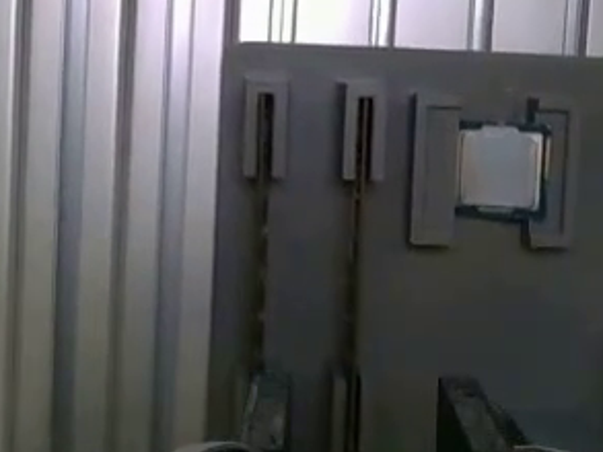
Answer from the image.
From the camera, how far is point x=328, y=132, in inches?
Somewhere near 12.2 inches.
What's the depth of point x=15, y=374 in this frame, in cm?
That's 32.8 centimeters.
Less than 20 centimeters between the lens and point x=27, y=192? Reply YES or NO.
NO.
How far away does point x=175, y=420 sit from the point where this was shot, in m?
Its depth is about 0.333 meters.
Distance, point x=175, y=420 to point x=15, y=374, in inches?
approx 2.6 inches
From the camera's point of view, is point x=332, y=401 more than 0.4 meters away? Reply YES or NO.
NO.
